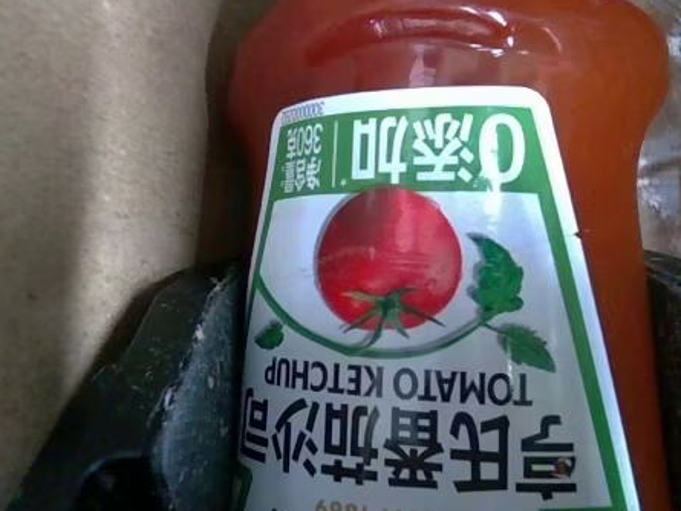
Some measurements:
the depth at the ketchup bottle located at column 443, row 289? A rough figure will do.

3 in

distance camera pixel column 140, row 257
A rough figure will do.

3 in

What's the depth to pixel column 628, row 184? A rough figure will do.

3 in

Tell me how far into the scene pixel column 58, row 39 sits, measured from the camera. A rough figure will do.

3 in

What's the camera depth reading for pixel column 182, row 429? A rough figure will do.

3 in

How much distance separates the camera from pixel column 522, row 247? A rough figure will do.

3 in

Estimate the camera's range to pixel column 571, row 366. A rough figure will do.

3 in

